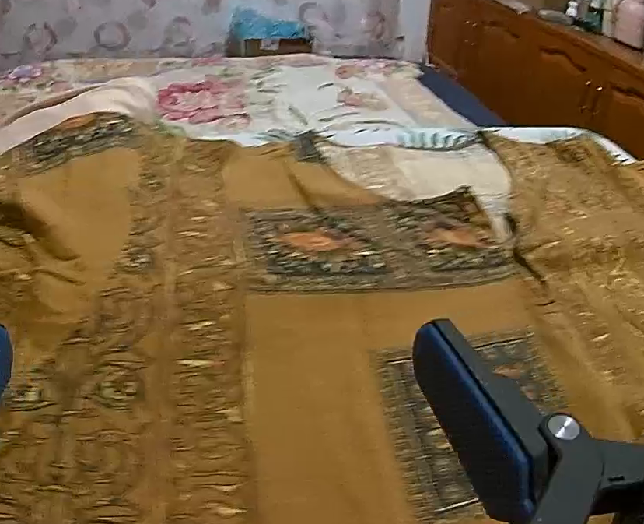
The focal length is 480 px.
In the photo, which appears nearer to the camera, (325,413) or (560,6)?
(325,413)

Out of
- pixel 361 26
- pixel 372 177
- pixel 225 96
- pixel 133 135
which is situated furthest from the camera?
pixel 361 26

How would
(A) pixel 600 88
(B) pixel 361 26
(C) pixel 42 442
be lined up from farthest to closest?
(B) pixel 361 26
(A) pixel 600 88
(C) pixel 42 442

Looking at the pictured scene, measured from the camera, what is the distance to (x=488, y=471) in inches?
3.14

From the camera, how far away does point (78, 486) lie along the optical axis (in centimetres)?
15.7

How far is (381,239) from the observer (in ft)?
1.029

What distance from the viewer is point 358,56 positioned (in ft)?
7.311

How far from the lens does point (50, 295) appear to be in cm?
20.2

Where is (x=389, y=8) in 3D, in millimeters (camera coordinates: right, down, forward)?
(385, -1214, 2137)

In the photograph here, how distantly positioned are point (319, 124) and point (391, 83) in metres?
0.421

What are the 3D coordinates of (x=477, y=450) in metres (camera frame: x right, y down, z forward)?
(0.031, 0.036, 0.085)

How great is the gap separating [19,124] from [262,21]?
72.84 inches

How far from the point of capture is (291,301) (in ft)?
0.838

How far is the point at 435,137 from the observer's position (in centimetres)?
46.2

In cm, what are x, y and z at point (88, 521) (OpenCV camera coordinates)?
(-8.1, 10.3, 14.9)

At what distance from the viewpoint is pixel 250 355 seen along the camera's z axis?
226 millimetres

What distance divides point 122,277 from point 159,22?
2.030 m

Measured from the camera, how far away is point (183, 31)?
6.276 ft

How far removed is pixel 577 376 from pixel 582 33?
5.988 feet

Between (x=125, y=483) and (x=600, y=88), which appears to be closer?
(x=125, y=483)

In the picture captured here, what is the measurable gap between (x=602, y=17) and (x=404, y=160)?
188.5 cm

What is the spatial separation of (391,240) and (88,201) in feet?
0.624

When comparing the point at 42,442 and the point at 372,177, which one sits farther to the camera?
the point at 372,177
